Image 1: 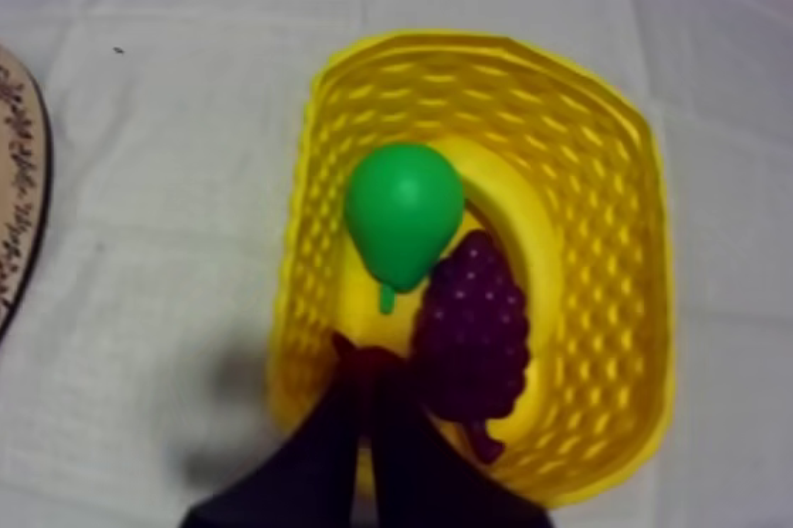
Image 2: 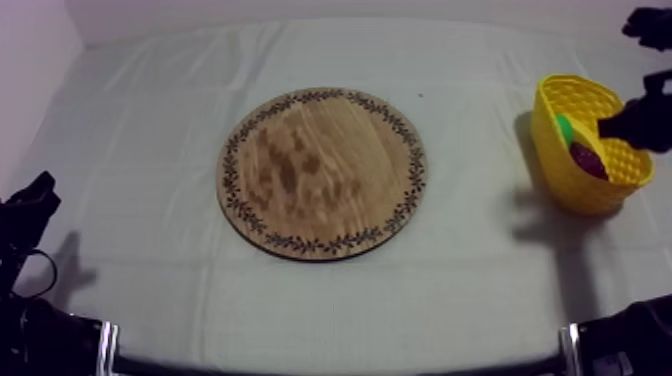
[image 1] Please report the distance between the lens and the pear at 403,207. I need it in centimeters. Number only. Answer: 27.5
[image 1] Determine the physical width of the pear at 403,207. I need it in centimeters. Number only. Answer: 6.2
